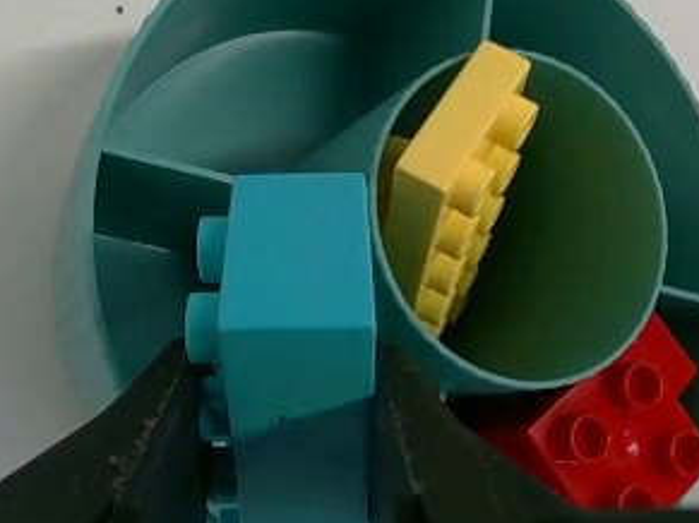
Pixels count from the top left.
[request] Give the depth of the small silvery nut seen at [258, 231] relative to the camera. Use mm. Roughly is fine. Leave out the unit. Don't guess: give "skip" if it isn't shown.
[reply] skip
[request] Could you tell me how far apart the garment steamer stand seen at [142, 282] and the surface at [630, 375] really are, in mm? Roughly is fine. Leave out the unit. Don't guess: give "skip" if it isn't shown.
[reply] skip
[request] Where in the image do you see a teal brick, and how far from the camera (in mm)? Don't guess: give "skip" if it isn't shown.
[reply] [294, 298], 122 mm
